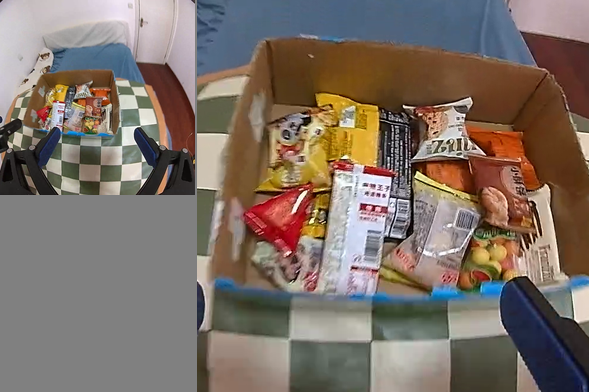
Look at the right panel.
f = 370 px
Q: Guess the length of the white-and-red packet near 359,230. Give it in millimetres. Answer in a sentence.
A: At full length, the white-and-red packet near 359,230 measures close to 120 mm.
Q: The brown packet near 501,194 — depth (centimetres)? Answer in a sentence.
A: The distance between the lens and the brown packet near 501,194 is 32.9 cm.
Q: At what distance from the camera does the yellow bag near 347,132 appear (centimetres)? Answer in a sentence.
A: Relative to the camera, the yellow bag near 347,132 sits at a depth of 37.0 cm.
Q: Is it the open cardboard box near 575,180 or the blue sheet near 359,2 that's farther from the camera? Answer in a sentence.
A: For the open cardboard box near 575,180 versus the blue sheet near 359,2, the deeper object is the blue sheet.
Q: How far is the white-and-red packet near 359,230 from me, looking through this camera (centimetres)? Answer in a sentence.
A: The distance from the camera to the white-and-red packet near 359,230 is 33.3 cm.
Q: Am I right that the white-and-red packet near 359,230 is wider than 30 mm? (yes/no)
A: yes
